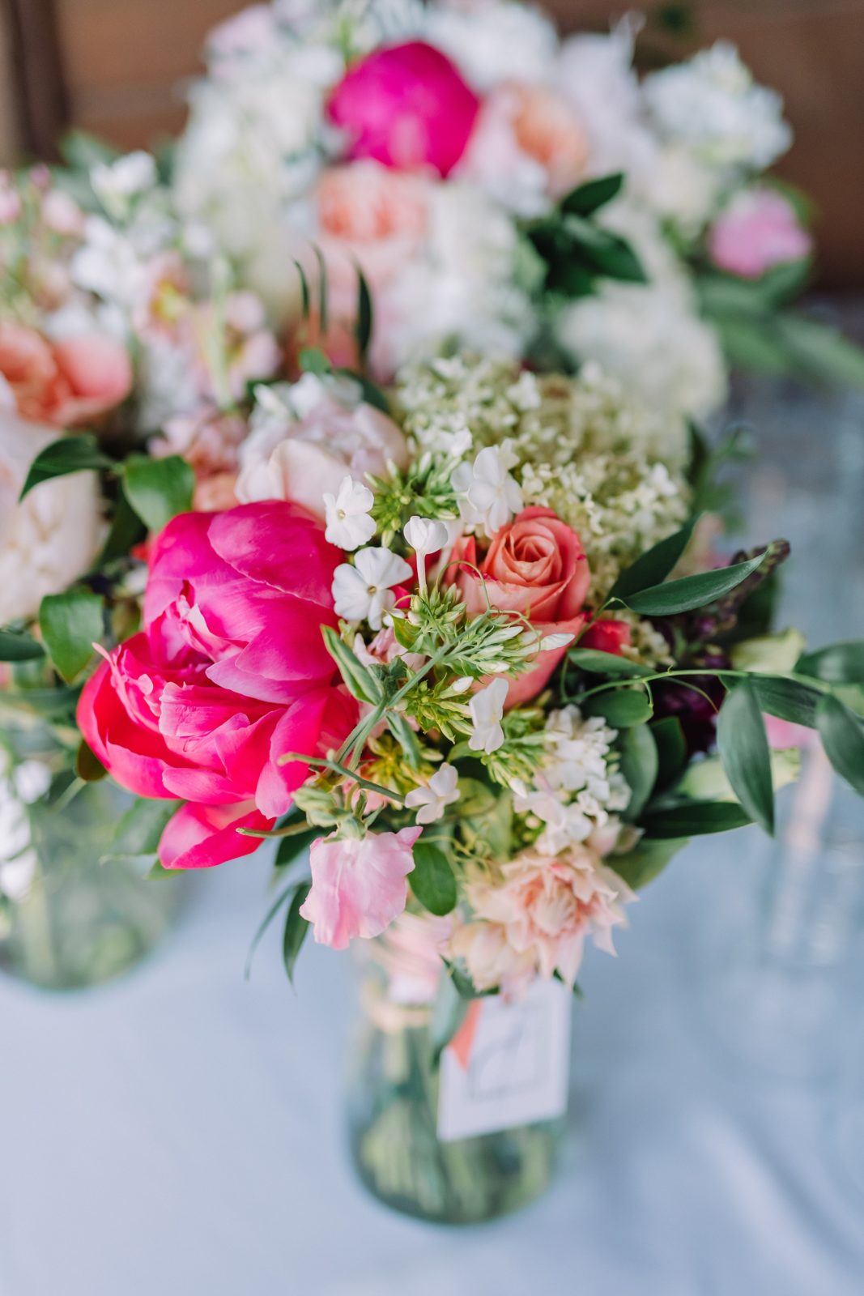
the green leaf @ 746,753/the paper tag closer to camera: The green leaf
the peach rose @ 530,583 range from camera: 41.6 cm
the hot pink peony @ 223,678 depth from viewpoint: 40.0 cm
less depth (the point at 180,709 vs the point at 118,890): The point at 180,709
the paper tag @ 508,1066 ↔ the green leaf @ 746,753 distance: 20.9 cm
the point at 791,837 distance from lens: 68.2 cm
